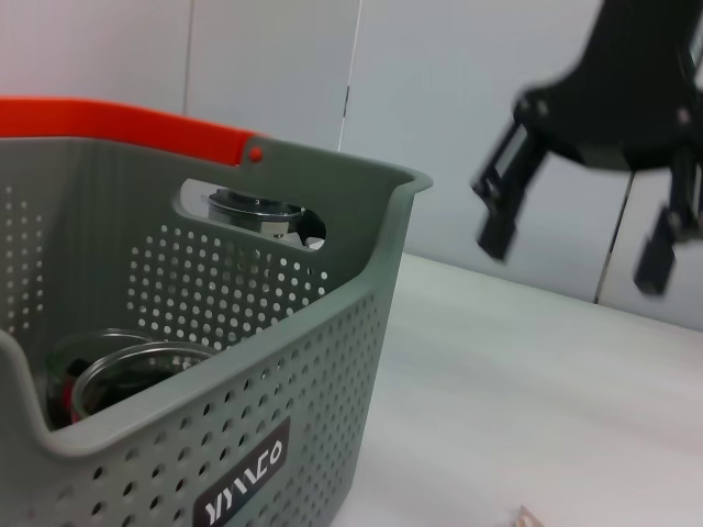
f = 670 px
| camera range to the spot at (26, 127) | 0.401 m |
| the spot at (92, 451) vs the spot at (468, 176) farther | The spot at (468, 176) |
| measured depth of the spot at (208, 309) | 0.445 m |
| depth at the spot at (211, 94) | 0.987 m |
